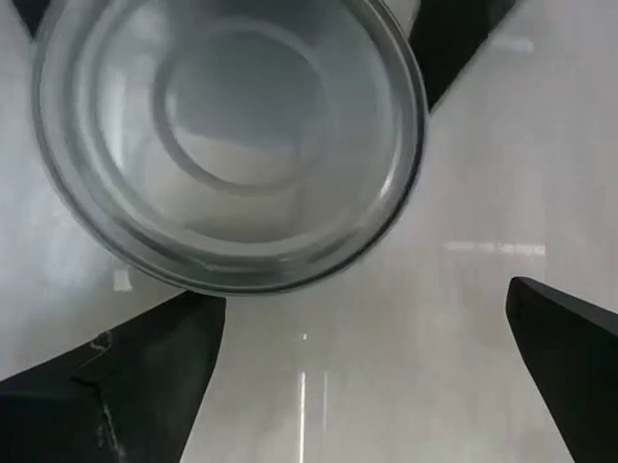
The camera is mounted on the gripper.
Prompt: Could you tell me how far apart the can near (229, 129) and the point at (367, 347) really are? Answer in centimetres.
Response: about 8.1 cm

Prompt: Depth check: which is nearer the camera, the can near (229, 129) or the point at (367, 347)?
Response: the can near (229, 129)

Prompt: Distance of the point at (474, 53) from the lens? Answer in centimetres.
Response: about 10.2 cm

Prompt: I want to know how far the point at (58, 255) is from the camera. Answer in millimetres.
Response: about 122 mm

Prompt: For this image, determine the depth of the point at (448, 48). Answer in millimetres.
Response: about 101 mm

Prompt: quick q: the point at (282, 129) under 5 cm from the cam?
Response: no

